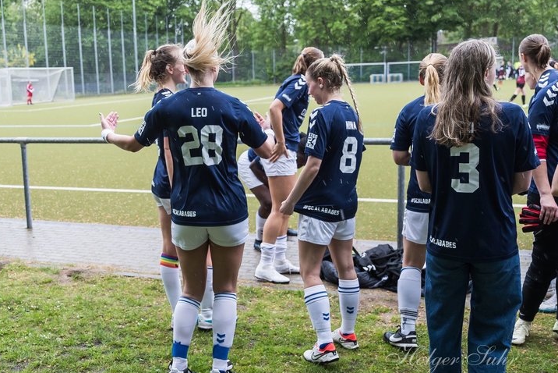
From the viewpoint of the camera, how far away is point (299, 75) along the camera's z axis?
5.87 meters

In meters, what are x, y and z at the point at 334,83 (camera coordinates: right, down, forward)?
(0.33, -0.63, 4.16)

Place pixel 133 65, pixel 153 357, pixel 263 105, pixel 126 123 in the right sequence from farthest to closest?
pixel 133 65 → pixel 263 105 → pixel 126 123 → pixel 153 357

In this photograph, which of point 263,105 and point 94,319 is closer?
point 94,319

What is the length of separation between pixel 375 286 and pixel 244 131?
2610 mm

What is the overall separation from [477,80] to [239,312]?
8.91ft

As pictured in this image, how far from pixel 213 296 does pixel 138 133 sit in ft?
4.09

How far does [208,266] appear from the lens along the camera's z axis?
4775 mm

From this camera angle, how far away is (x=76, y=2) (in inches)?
2541

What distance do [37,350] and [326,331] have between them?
1.90 metres

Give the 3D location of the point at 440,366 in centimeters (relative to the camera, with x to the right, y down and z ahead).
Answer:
(79, 89, 341)

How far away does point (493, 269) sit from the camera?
10.5ft

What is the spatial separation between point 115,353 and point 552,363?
2728 millimetres

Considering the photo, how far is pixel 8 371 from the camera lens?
3.97 m

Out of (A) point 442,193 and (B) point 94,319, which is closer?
(A) point 442,193

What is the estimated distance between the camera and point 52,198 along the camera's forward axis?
989 centimetres

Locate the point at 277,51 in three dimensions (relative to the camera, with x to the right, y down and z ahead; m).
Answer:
(-0.20, -13.34, 66.56)

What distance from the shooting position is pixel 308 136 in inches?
161

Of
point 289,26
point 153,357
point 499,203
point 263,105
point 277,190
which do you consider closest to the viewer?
point 499,203

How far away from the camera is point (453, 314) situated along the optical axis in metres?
3.35

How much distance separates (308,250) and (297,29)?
65626 millimetres

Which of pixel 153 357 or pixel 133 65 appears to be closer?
pixel 153 357

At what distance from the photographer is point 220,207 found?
142 inches
